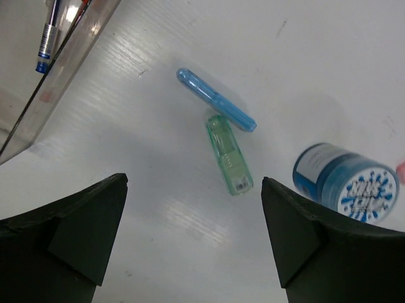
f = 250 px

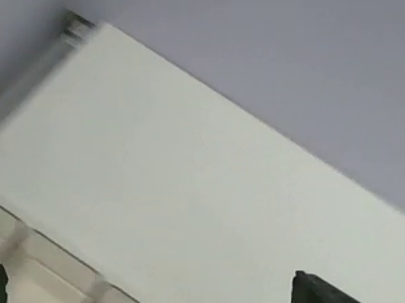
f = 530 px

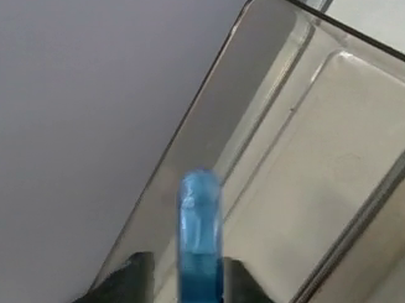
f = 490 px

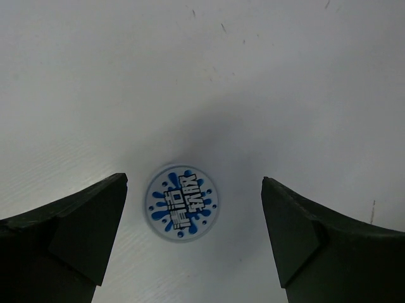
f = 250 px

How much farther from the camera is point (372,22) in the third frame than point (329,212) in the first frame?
11.9 cm
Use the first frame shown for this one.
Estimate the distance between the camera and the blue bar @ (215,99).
21.5 cm
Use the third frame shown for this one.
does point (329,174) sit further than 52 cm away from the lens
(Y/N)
N
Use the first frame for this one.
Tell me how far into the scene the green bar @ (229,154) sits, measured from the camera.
24.0 cm
